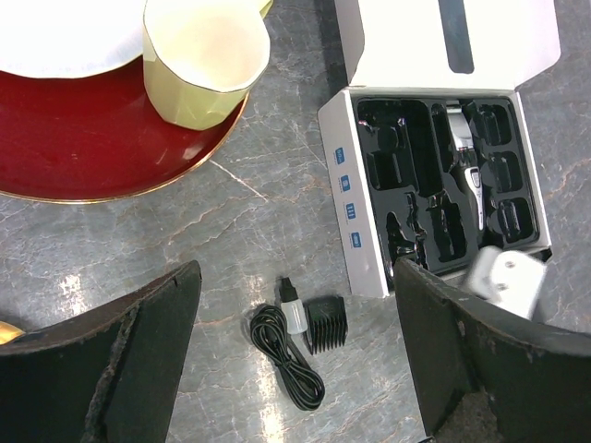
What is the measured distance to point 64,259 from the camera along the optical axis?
0.289 m

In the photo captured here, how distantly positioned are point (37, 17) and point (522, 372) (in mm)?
371

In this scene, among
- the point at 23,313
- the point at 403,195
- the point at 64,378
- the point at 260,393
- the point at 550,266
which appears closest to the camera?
the point at 64,378

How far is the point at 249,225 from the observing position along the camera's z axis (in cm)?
35.8

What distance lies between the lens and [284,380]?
1.124 feet

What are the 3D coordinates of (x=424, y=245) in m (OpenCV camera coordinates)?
(0.129, 0.024, 0.380)

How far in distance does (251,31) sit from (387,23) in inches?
7.32

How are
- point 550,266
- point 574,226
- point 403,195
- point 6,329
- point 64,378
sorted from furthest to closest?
1. point 574,226
2. point 550,266
3. point 403,195
4. point 6,329
5. point 64,378

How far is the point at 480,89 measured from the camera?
1.421ft

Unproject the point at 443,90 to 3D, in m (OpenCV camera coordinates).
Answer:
(0.164, -0.151, 0.413)

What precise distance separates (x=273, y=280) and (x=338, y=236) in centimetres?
8.8

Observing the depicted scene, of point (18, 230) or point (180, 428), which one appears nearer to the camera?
point (18, 230)

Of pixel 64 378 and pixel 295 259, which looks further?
pixel 295 259

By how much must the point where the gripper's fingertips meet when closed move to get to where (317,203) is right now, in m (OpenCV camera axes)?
(0.019, -0.039, 0.242)

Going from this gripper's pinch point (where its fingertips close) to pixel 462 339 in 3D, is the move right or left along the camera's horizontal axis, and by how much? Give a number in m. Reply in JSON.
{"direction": "right", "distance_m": 0.040}

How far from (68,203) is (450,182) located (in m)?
0.371

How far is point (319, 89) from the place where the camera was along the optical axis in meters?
0.409

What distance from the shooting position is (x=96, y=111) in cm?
30.5

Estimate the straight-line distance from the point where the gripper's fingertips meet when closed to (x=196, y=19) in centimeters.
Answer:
19.6

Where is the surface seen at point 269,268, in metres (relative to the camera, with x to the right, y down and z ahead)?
(-0.032, 0.045, 0.361)

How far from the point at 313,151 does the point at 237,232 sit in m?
0.123

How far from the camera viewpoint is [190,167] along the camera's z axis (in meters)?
0.312

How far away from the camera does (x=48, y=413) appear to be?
0.061m

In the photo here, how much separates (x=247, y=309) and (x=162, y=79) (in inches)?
8.35

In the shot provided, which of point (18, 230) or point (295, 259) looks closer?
point (18, 230)

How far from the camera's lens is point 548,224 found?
561 millimetres

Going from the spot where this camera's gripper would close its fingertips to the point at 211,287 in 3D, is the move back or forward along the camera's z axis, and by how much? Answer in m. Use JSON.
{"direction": "forward", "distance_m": 0.186}
